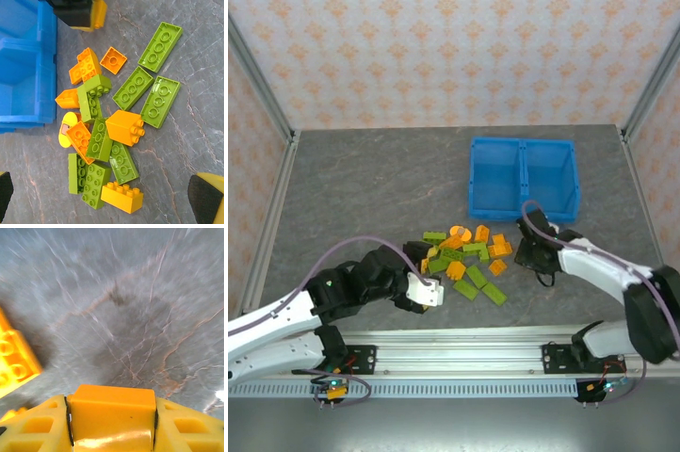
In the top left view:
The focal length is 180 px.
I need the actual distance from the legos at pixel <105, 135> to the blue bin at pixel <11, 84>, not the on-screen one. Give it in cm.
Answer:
Close to 38.6 centimetres.
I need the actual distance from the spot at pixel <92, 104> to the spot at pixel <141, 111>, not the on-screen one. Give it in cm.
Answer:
Close to 9.2 centimetres.
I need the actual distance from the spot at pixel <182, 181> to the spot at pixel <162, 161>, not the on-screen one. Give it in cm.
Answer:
Close to 3.3 centimetres.
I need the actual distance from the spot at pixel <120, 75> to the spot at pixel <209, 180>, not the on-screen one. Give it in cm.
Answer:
Close to 24.0 centimetres.
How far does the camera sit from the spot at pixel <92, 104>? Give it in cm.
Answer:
It's 31.1 centimetres away.
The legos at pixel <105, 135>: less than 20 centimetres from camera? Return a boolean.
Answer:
false
